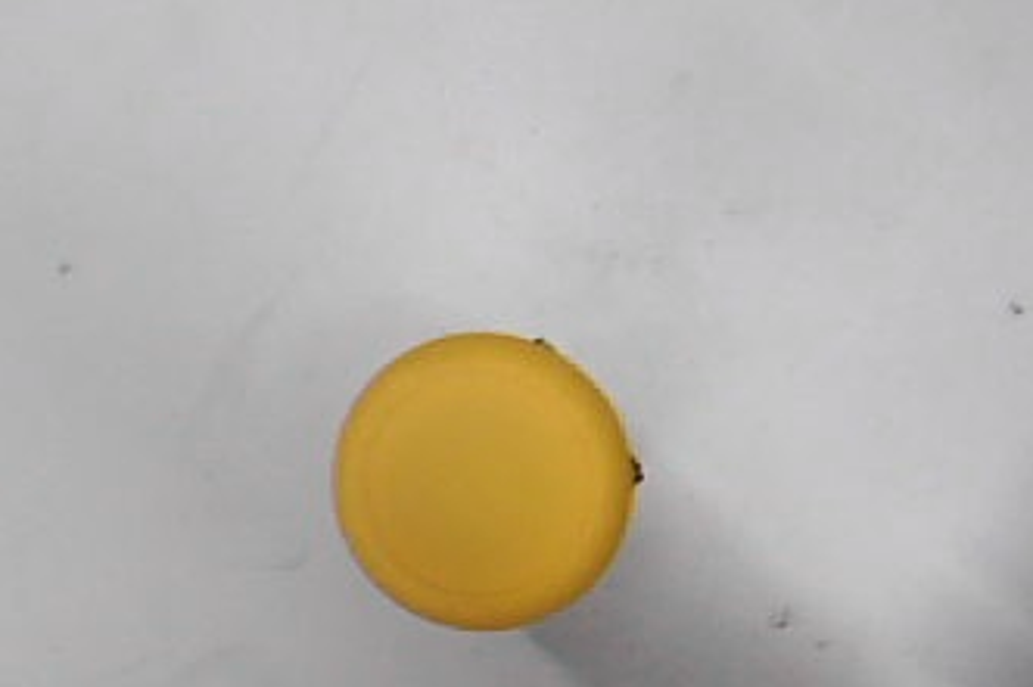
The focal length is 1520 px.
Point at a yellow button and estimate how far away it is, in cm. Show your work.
Position in the image: (480, 470)
Edges: (379, 376), (590, 587)
Size in pixels = sqrt((590 - 379)^2 + (587 - 376)^2) = 298 px
Physical size ≈ 3.8 cm
Distance from the camera = focal length * physical size / size in pixels = 1520 * 3.8 / 298 = 19.4 cm
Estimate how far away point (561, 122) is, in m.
0.27
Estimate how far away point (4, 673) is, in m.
0.27
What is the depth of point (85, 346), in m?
0.27
